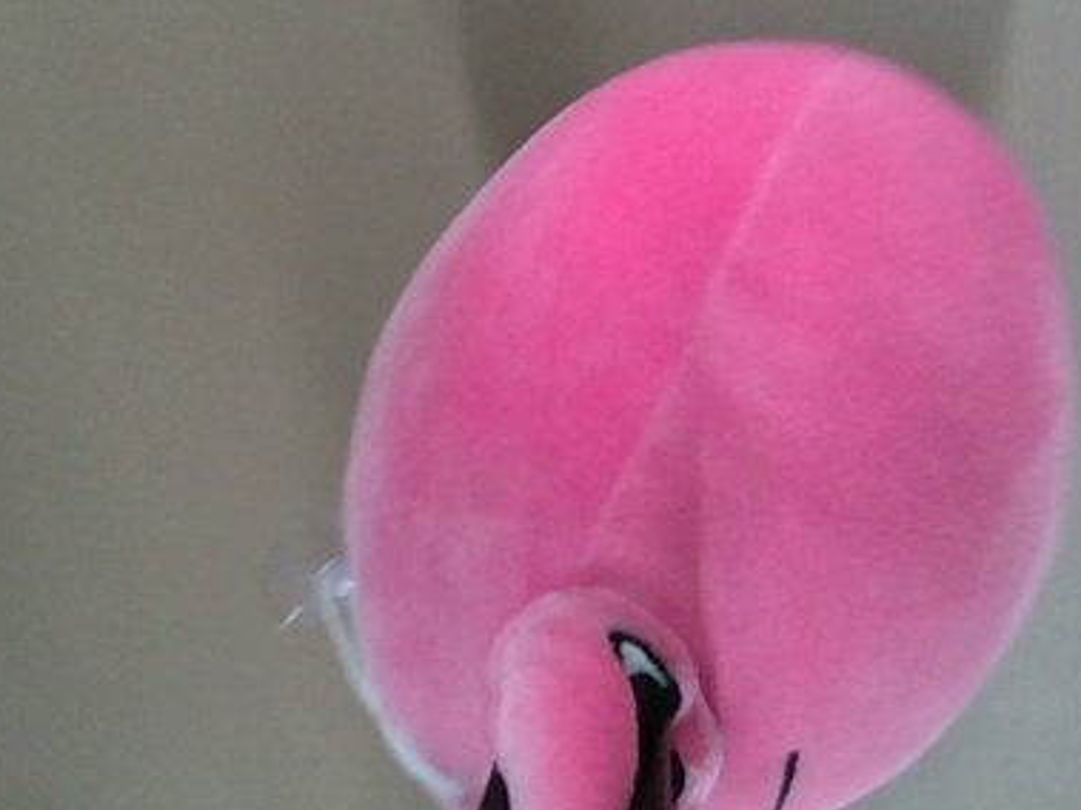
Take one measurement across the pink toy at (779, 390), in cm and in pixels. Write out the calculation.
Actual size ≈ 13.5 cm
Edge pixels: (410, 768), (1006, 158)
Size in the image = √((1006 - 410)² + (768 - 158)²) = 853 px
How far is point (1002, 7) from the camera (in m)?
0.302
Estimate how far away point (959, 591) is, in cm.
16.7
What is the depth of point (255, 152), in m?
0.375
